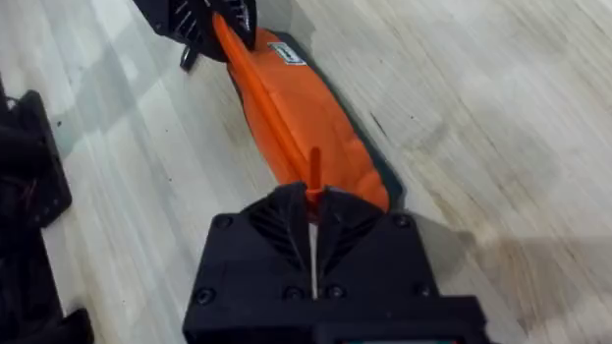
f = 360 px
Question: For this image, determine the depth of the point at (327, 154). Answer in a sentence.
Answer: Looking through the camera, the point at (327, 154) is about 24.9 cm away.

Question: Is the point at (258, 35) further away from the camera than the point at (590, 270)? Return a boolean.
Answer: true

Question: If I'm looking through this camera, how far away is the point at (530, 268)? Answer in a sentence.
Answer: Seen from the camera, the point at (530, 268) lies at a depth of 26.0 cm.

Question: Work out how far the point at (477, 179) is from the camera's viewpoint. Tell me briefly.
Answer: The point at (477, 179) sits 28.1 cm from the camera.

Question: Which one's further back, the point at (25, 12) or the point at (42, 180)? Answer in a sentence.
Answer: Depth comparison of the point at (25, 12) and the point at (42, 180): the farther is the point at (25, 12).

Question: Tell me how far it is between the point at (258, 35) and the point at (327, 154). Answer in a sentence.
Answer: Measured in 3D, the distance from the point at (258, 35) to the point at (327, 154) is 14.1 cm.

